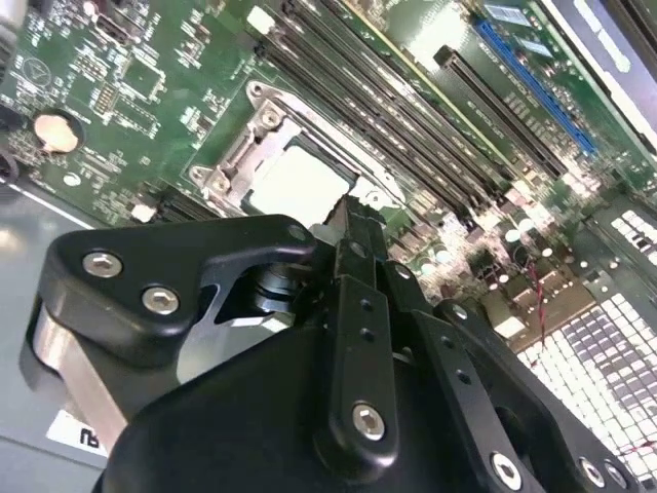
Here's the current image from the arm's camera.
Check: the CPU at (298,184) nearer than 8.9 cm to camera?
no
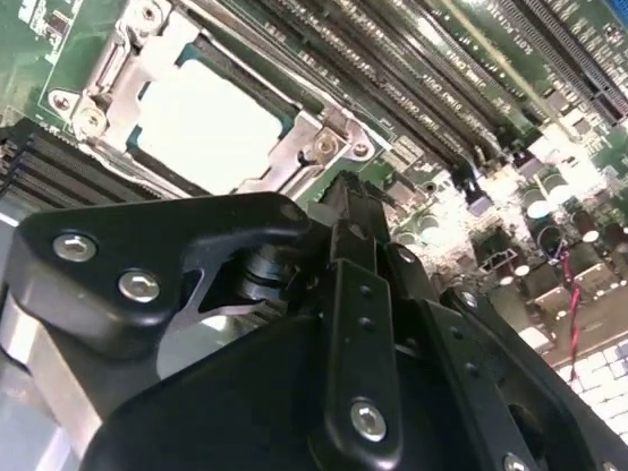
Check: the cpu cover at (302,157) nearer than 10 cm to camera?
no
